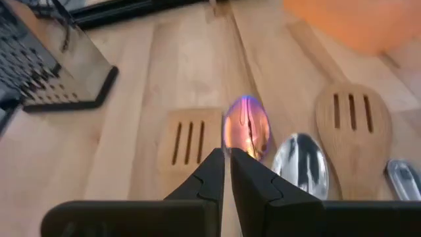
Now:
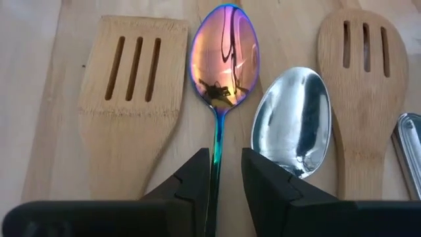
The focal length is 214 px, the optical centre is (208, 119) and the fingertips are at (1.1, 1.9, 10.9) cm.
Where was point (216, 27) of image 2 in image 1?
[238, 112]
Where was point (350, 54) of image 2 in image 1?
[340, 118]
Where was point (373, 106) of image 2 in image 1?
[361, 156]
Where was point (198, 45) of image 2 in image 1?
[227, 125]
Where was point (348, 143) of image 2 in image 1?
[344, 186]
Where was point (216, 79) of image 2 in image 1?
[242, 146]
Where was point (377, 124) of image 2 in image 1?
[367, 169]
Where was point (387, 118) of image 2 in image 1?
[375, 164]
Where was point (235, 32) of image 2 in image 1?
[250, 114]
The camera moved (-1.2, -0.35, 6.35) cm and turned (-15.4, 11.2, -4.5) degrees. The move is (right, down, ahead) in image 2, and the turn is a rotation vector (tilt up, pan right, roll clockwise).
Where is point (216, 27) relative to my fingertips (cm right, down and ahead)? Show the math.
Match in image 1: (238, 112)
Lens distortion: small
Without the rotation = (238, 112) rotated by (15.4, -11.2, 4.5) degrees = (199, 53)
Parallax in y = 53 - 27 = 26 px
Pixels from centre = 53 - 119 = -66 px
Depth = (focal length * move down - pixels from centre * move ahead) / parallax = (214 * (-0.35) - (-66) * 6.35) / 26 = (-74.9 - (-419.1)) / 26 = 344.2 / 26 = 13.2 cm
Right of the camera = (x - centre x) * depth / focal length = (216 - 208) * 13.2 / 214 = 0.5 cm
Down from the camera = (y - centre y) * depth / focal length = (27 - 119) * 13.2 / 214 = -5.7 cm
From the fingertips = (right, down, depth) - fingertips = (0.5, -5.7, 13.2) - (1.1, 1.9, 10.9) = (-0.6, -7.6, 2.3) cm
Between the fingers? no
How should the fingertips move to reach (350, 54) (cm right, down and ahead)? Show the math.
Match in image 1: (340, 118)
Lens distortion: small
Without the rotation = (340, 118) rotated by (15.4, -11.2, 4.5) degrees = (293, 70)
Parallax in x = 293 - 350 = -57 px
Pixels from centre = 293 - 208 = 85 px
Depth = (focal length * move right - pixels from centre * move ahead) / parallax = (214 * (-1.2) - 85 * 6.35) / (-57) = (-256.8 - 539.75) / (-57) = -796.55 / (-57) = 14.0 cm
Right of the camera = (x - centre x) * depth / focal length = (350 - 208) * 14.0 / 214 = 9.3 cm
Down from the camera = (y - centre y) * depth / focal length = (54 - 119) * 14.0 / 214 = -4.3 cm
From the fingertips = (right, down, depth) - fingertips = (9.3, -4.3, 14.0) - (1.1, 1.9, 10.9) = (8.2, -6.2, 3.1) cm
Between the fingers? no
